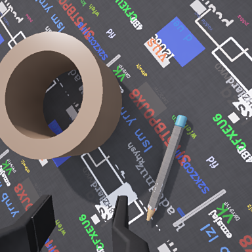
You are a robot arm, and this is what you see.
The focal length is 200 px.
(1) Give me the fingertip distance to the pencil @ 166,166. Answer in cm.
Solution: 8.0
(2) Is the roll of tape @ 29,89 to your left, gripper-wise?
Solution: Yes.
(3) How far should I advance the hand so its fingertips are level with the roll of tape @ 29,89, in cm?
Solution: 9.0
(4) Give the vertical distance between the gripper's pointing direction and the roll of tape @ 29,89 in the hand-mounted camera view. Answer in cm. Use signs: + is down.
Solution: -7.2
